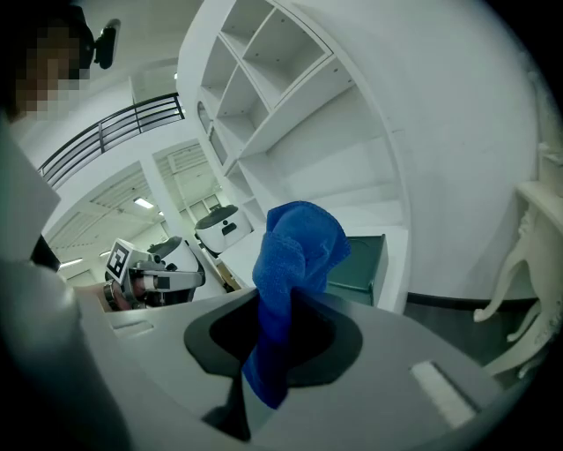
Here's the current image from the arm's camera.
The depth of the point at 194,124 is 1.625 metres.
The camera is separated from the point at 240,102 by 0.610 metres.
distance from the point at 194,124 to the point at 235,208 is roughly 1.753 metres
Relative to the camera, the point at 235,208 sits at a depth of 1.381 metres.
